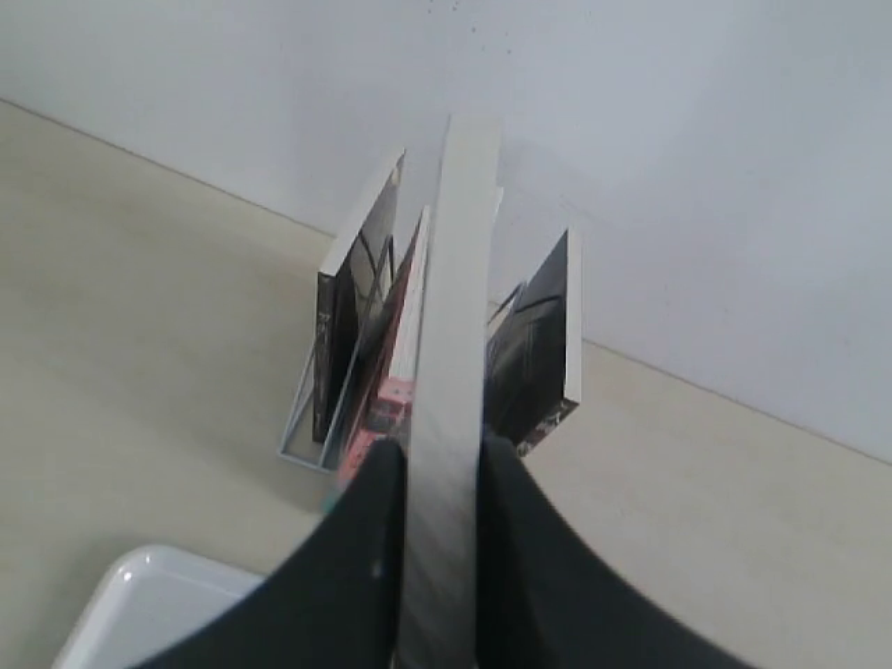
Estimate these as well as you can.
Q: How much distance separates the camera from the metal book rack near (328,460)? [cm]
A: 55.9cm
